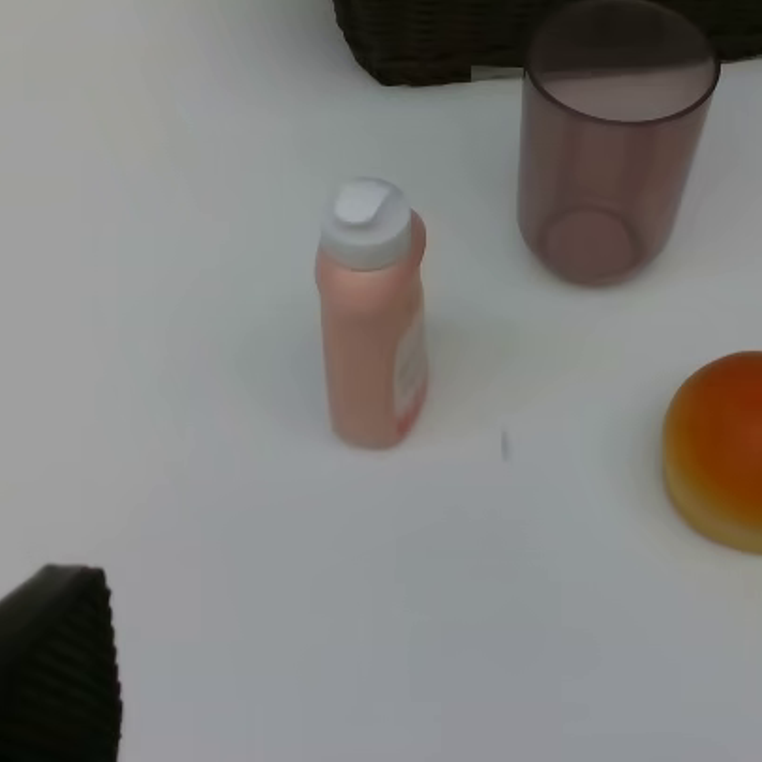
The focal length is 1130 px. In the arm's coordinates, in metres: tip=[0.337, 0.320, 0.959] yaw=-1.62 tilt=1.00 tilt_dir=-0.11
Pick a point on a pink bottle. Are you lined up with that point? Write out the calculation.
Pink bottle: pixel (370, 321)
Spot straight below the gripper: below the image
Gap right in the image ≈ -0.011 m
Gap up in the image ≈ 0.153 m
Image right, in the arm's axes = (cos(yaw), sin(yaw)) = (cos(-1.62), sin(-1.62)) = (-0.049, -0.999)
Image up, in the arm's axes = (-sin(yaw), cos(yaw)) = (0.999, -0.049)
Move = gap right × image right + gap up × image up = -0.011 × (-0.049, -0.999) + 0.153 × (0.999, -0.049) = (0.153, 0.003) m
Goal = tip + move = (0.337, 0.320) + (0.153, 0.003) = (0.490, 0.323) m
Distance to move = √(0.153² + 0.003²) = 0.153 m
Lined up (within 0.02 m)? 0.153 ≥ 0.02, so no
